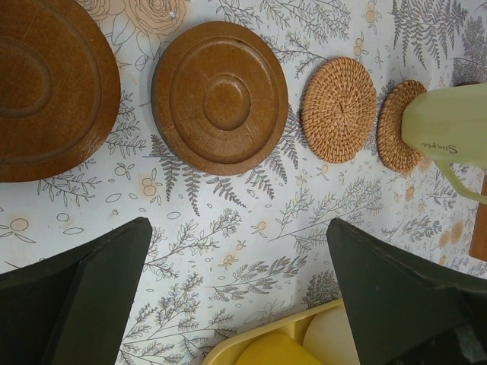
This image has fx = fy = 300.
Along the gripper's pointing direction, how far is the fingertip plane from the dark brown coaster seen at (221, 90)?
A) 267mm
B) 113mm
C) 411mm
D) 173mm
B) 113mm
Left or right: which way must the jaws travel to line up with the dark brown coaster seen at (221, 90)?
A) right
B) left
B) left
How far forward of the tool tip is the woven coaster seen at (340, 102), along the tool axis?
A) 37mm
B) 160mm
C) 98mm
D) 60mm
B) 160mm
Relative to my gripper, is the woven coaster seen at (340, 102) on the left or the right?
A) left
B) right
B) right
